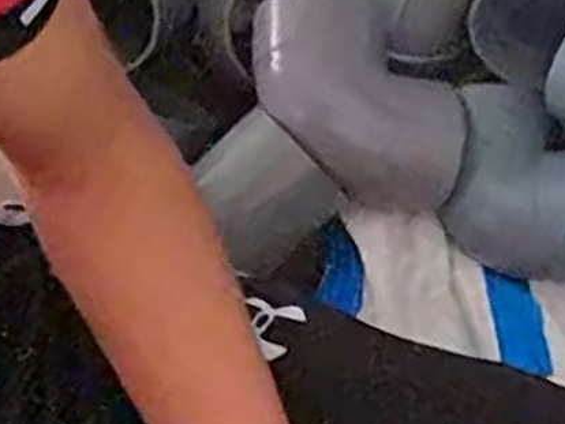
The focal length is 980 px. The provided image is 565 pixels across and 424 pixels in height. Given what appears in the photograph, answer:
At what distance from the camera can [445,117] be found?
84.9 centimetres

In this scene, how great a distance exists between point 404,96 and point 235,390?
477 millimetres

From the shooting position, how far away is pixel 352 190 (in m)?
0.889

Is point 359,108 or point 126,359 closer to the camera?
point 126,359

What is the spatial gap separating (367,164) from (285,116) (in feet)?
0.276

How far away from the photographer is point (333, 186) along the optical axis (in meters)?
0.891

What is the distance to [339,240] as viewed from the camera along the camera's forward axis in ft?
2.999

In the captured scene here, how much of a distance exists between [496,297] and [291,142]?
0.241 meters

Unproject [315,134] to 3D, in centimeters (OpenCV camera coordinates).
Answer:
(3.1, -6.9, 87.4)

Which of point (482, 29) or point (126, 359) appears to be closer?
point (126, 359)

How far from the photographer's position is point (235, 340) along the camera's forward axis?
0.448 meters

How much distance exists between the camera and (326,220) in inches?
35.82

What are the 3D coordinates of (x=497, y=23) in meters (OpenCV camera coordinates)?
(0.200, -0.175, 0.905)

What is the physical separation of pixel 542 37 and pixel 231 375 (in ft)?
1.860

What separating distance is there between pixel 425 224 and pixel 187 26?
312 millimetres

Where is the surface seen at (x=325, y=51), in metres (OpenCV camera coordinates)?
(0.039, -0.142, 0.875)

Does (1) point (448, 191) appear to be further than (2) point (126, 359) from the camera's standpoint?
Yes

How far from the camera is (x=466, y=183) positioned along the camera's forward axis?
2.785 ft

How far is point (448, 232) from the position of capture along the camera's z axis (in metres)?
0.913

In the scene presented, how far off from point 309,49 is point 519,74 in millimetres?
200

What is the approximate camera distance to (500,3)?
89.6cm
